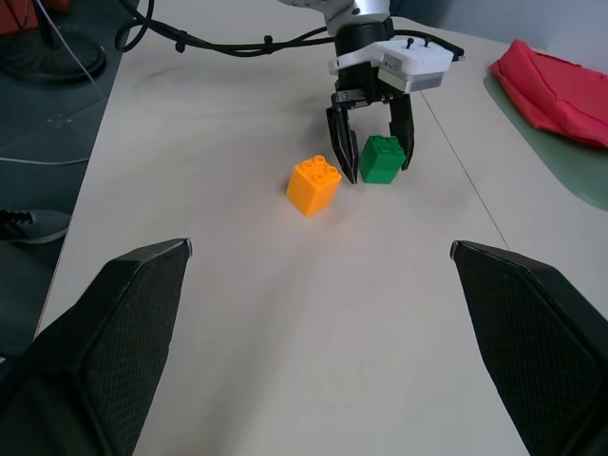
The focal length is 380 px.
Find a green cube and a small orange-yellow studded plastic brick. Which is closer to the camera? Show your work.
Green cube: at (381, 161), depth ≈ 35.1 cm
Small orange-yellow studded plastic brick: at (315, 180), depth ≈ 29.9 cm
Compare the depths: 29.9 < 35.1
Closer to the camera: small orange-yellow studded plastic brick
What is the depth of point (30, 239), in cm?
92.1
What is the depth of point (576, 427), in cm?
5.7
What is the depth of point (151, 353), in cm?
7.4
